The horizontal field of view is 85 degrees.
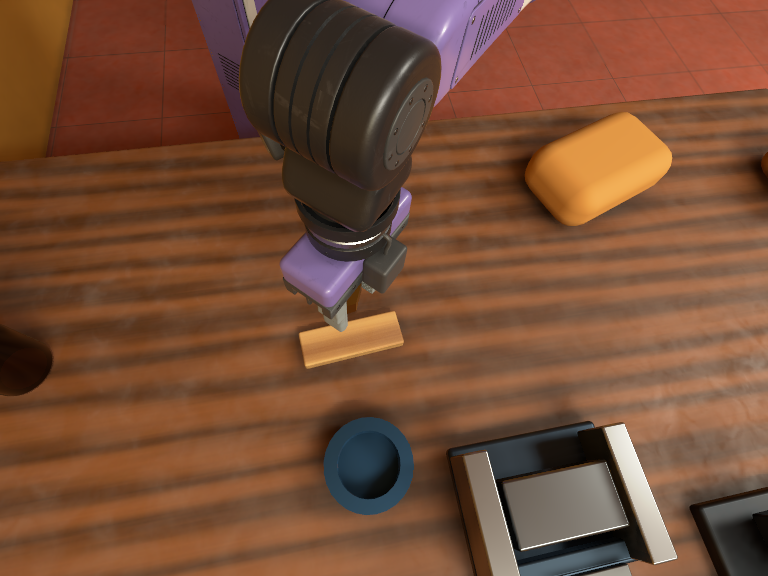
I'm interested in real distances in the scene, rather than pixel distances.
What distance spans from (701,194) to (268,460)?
2.747ft

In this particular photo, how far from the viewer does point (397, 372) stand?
23.01 inches

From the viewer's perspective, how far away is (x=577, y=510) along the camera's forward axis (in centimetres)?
46.0

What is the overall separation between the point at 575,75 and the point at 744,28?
111.7 cm

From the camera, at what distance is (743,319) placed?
65.0cm

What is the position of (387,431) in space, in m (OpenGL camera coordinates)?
(0.004, -0.177, -0.518)

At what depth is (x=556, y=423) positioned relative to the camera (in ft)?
1.86

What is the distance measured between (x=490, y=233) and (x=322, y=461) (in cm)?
42.9

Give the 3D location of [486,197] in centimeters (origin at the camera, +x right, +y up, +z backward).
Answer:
(17.5, 15.5, -71.8)

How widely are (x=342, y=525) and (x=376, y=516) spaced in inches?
1.65

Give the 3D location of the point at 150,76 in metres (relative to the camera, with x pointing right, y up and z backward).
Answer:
(-1.047, 0.948, -1.883)

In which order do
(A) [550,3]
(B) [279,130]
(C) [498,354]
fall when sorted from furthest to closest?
(A) [550,3] → (C) [498,354] → (B) [279,130]

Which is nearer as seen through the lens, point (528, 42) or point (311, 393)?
point (311, 393)

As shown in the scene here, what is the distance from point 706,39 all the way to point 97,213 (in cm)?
292.2

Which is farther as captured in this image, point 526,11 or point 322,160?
point 526,11

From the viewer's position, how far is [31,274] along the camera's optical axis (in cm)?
61.3

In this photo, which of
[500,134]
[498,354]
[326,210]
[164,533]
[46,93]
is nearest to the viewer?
[326,210]

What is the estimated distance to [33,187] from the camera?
675 mm

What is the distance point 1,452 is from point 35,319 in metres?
0.17

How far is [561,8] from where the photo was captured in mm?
2263

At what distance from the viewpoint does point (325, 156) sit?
19.3cm

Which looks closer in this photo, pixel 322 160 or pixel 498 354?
pixel 322 160

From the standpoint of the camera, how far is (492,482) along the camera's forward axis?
45.0 centimetres
